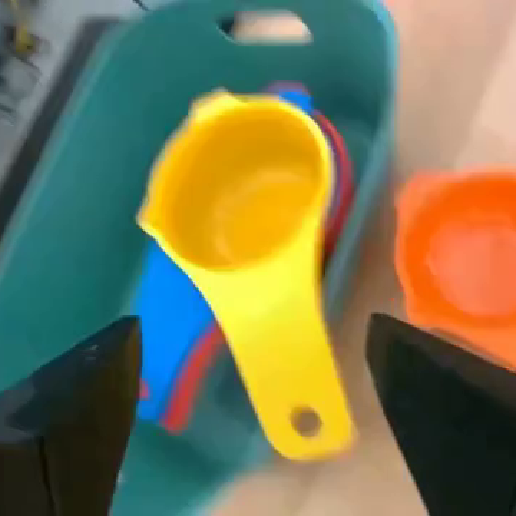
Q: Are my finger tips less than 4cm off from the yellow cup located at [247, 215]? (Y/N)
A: N
